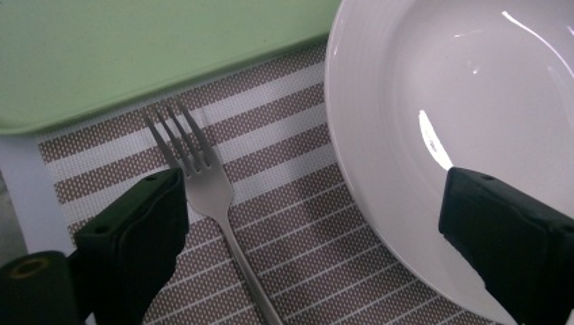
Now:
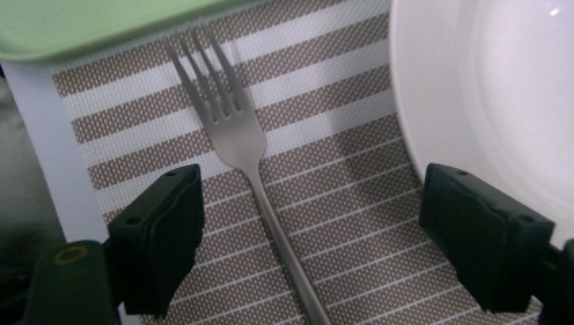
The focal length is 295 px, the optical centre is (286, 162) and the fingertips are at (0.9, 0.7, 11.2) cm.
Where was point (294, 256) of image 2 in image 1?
[264, 293]
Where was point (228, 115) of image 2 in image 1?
[199, 170]
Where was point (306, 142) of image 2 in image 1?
[269, 190]
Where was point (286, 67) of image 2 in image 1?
[248, 127]
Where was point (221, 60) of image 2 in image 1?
[191, 124]
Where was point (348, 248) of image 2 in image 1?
[313, 282]
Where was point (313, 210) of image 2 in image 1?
[279, 249]
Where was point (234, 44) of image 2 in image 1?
[203, 110]
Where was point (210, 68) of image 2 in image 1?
[182, 131]
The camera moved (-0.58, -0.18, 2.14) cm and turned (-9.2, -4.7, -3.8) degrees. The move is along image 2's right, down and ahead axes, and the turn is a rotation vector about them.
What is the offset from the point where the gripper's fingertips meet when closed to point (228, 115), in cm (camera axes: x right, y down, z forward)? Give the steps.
Same point in image 1: (199, 170)
Lens distortion: small
Without the rotation = (199, 170) rotated by (9.2, 4.7, 3.8) degrees = (225, 118)
Disparity in x = 225 - 228 = -3 px, too small to triangulate
Depth ≈ 13.5 cm
Right of the camera = (x - centre x) × depth / focal length = (228 - 286) × 13.5 / 295 = -2.7 cm
Down from the camera = (y - centre y) × depth / focal length = (115 - 162) × 13.5 / 295 = -2.2 cm
Offset = (right, down, depth) - fingertips = (-2.7, -2.2, 13.5) - (0.9, 0.7, 11.2) = (-3.6, -2.9, 2.3) cm
Between the fingers? no
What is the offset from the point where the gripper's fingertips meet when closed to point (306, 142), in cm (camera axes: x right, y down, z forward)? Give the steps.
Same point in image 1: (269, 190)
Lens distortion: small
Without the rotation = (269, 190) rotated by (9.2, 4.7, 3.8) degrees = (293, 142)
Disparity in x = 293 - 306 = -13 px
Pixels from centre = 293 - 286 = 7 px
Depth = (focal length × move right - pixels from centre × move ahead) / disparity = (295 × (-0.58) - 7 × 2.14) / (-13) = (-171.1 - 14.98) / (-13) = -186.08 / (-13) = 14.3 cm
Right of the camera = (x - centre x) × depth / focal length = (306 - 286) × 14.3 / 295 = 1.0 cm
Down from the camera = (y - centre y) × depth / focal length = (142 - 162) × 14.3 / 295 = -1.0 cm
Offset = (right, down, depth) - fingertips = (1.0, -1.0, 14.3) - (0.9, 0.7, 11.2) = (0.1, -1.7, 3.1) cm
Between the fingers? no
